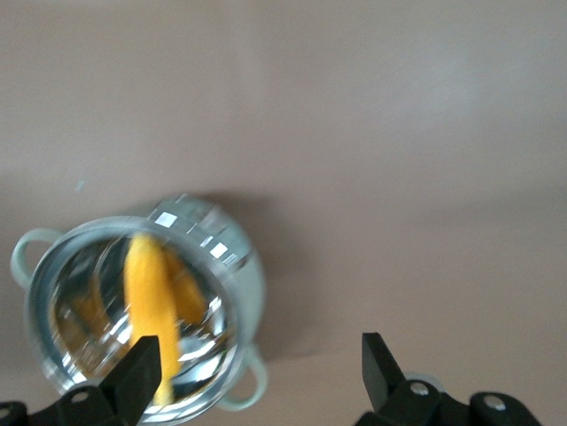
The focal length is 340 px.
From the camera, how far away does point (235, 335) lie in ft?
1.169

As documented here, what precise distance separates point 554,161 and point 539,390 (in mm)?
318

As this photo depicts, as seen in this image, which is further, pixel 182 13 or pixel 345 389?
pixel 345 389

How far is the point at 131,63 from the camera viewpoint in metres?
0.434

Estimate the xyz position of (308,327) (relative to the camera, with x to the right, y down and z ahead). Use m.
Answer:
(0.033, 0.160, 0.486)

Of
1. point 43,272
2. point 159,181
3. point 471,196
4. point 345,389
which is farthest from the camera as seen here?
point 345,389

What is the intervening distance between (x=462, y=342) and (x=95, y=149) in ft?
1.866

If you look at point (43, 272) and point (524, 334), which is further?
point (524, 334)

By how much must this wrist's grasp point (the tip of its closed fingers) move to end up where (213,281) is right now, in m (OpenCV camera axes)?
(-0.063, 0.009, 0.185)

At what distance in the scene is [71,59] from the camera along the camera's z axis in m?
0.439

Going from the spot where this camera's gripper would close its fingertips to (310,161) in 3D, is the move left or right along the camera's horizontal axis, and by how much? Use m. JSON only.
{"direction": "right", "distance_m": 0.043}

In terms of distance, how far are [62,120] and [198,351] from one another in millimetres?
352

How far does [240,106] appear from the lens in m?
0.434

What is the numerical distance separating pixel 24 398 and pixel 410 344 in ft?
1.973

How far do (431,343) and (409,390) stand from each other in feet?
1.399

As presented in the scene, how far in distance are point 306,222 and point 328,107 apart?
14.8cm

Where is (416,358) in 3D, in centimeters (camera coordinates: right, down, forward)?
(18.6, 20.3, 48.2)

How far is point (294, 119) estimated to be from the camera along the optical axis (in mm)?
431

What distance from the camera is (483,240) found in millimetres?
442

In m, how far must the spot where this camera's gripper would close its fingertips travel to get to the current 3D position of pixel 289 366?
0.375

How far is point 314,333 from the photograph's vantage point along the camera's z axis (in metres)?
0.487

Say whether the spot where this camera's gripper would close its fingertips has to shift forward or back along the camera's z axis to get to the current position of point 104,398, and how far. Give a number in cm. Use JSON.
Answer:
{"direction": "back", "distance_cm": 6.0}

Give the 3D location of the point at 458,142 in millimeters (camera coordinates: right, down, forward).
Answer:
(213, -89, 420)

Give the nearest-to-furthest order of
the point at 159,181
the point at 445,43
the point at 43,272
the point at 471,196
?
1. the point at 43,272
2. the point at 445,43
3. the point at 471,196
4. the point at 159,181

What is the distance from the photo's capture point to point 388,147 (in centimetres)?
42.9

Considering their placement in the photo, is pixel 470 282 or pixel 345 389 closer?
pixel 470 282

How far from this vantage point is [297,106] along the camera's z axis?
0.428 metres
